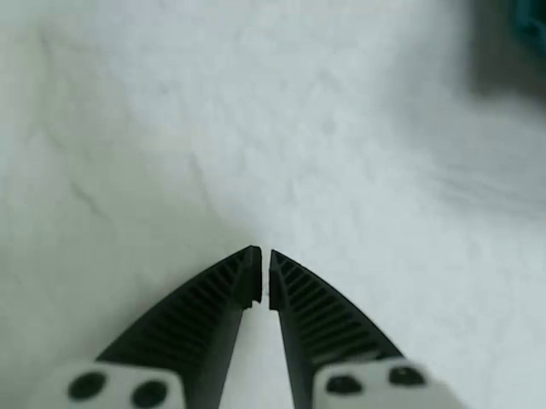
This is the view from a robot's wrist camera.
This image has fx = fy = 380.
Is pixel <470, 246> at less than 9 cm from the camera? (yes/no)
no
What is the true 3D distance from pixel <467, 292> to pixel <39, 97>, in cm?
I get 17.1 cm.
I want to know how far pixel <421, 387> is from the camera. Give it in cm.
Roughly 7.4 cm from the viewpoint.
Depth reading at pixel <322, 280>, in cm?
It's 11.3 cm away.
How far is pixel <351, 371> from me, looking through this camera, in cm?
7.7 cm or so.
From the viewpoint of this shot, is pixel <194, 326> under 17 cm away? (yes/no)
yes
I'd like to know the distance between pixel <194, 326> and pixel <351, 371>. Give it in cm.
I get 3.9 cm.
